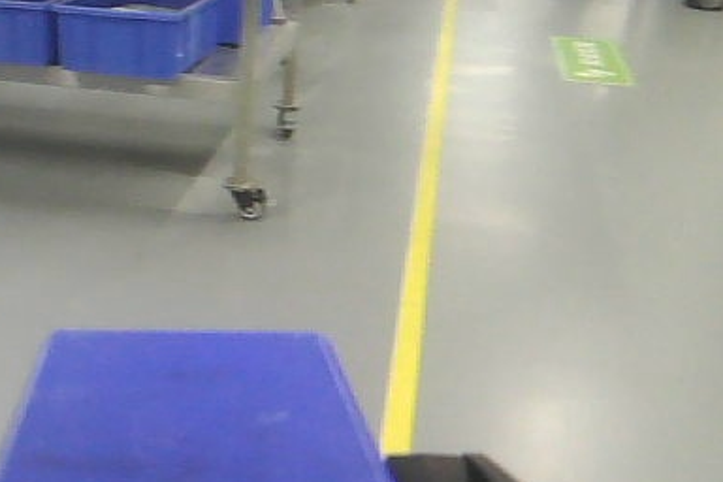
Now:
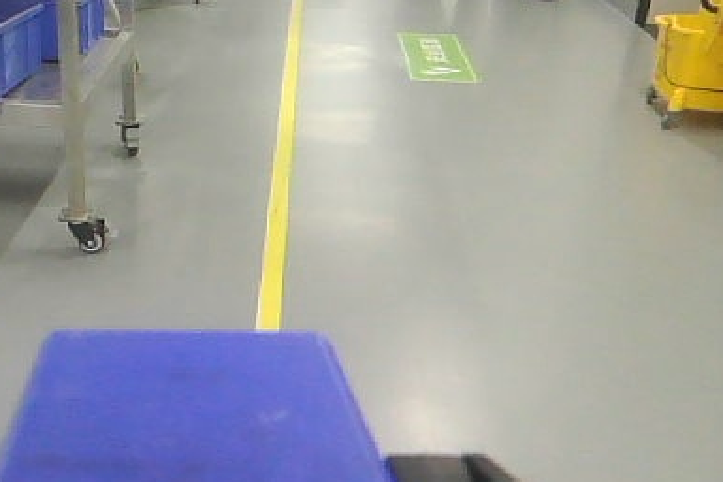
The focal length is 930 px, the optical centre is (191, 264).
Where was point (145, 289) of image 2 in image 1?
[299, 252]
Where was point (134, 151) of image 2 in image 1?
[289, 133]
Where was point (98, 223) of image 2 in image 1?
[258, 192]
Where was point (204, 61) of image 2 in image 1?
[357, 55]
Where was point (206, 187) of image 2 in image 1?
[357, 168]
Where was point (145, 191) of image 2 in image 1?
[300, 168]
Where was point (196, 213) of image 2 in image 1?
[347, 191]
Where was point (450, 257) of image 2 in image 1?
[594, 243]
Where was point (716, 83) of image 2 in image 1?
out of view
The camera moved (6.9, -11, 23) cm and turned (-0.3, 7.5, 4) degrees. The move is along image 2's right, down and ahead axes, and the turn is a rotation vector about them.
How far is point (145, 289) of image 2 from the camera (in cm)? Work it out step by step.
In image 1: (299, 252)
Lens distortion: small
With the camera's turn undone = (299, 252) rotated by (0.3, -7.5, -4) degrees = (176, 244)
Shift in y = 244 − 289 = -45 px
Pixels from centre = 244 − 264 = -20 px
Depth = (focal length × move down − pixels from centre × move ahead) / shift = (930 × (-11) − (-20) × 23) / (-45) = (-10230 − (-460)) / (-45) = -9770 / (-45) = 217.1 cm
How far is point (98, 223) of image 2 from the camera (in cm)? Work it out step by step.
In image 1: (258, 192)
Lens distortion: small
With the camera's turn undone = (258, 192) rotated by (0.3, -7.5, -4) degrees = (131, 187)
Shift in y = 187 − 223 = -36 px
Pixels from centre = 187 − 264 = -77 px
Depth = (focal length × move down − pixels from centre × move ahead) / shift = (930 × (-11) − (-77) × 23) / (-36) = (-10230 − (-1771)) / (-36) = -8459 / (-36) = 235.0 cm
